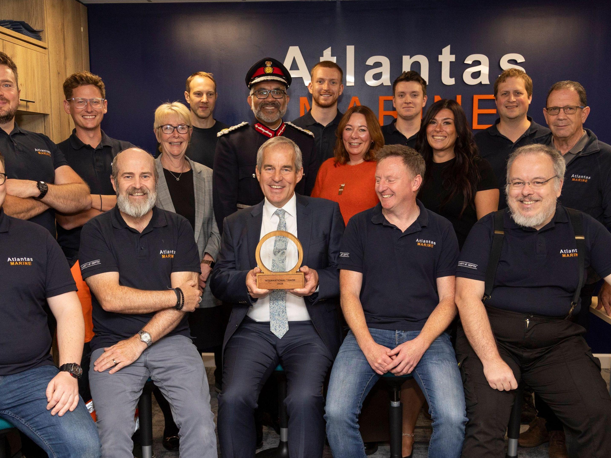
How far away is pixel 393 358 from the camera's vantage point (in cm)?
256

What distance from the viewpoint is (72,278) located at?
97.0 inches

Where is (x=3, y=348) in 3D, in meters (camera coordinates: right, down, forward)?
(-1.26, 0.50, 2.22)

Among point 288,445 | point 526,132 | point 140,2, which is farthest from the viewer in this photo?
point 140,2

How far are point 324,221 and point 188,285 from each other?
78 centimetres

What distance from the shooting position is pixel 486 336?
8.39 ft

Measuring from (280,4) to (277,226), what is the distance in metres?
2.69

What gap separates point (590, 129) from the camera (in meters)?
4.47

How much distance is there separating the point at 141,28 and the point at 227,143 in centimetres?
203

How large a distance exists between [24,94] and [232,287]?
2.44m

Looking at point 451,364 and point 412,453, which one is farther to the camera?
point 412,453

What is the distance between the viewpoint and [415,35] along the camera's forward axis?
187 inches

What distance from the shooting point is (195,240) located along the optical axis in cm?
315

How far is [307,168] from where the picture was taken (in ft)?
11.8

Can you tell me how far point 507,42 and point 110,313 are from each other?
12.9 ft

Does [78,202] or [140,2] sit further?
[140,2]

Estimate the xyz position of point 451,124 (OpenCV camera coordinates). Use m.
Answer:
(0.83, -0.59, 3.16)

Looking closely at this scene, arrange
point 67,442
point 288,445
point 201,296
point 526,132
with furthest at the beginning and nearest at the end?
point 526,132
point 201,296
point 288,445
point 67,442

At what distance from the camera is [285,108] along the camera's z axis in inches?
140

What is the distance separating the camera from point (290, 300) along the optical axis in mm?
2826

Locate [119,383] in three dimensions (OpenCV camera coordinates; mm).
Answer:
(-827, 684, 2394)

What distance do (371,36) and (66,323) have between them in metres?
3.56

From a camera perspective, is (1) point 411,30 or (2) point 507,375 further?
(1) point 411,30
